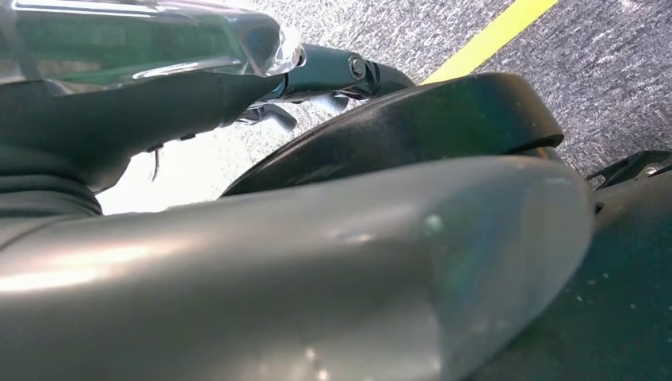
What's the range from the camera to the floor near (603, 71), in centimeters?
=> approximately 18.2 cm
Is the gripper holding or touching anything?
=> It's too close and cluttered to be sure, as no clear gripper fingers can be seen closing on an object.
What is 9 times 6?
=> It's 54.
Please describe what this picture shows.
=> It is a close-up of smooth, dark, rounded parts and a shiny clear piece, with a speckled grey floor and a yellow strip behind them.
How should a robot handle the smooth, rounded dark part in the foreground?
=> Approach it slowly and touch it gently, since its glossy surface could be slippery or get scratched.
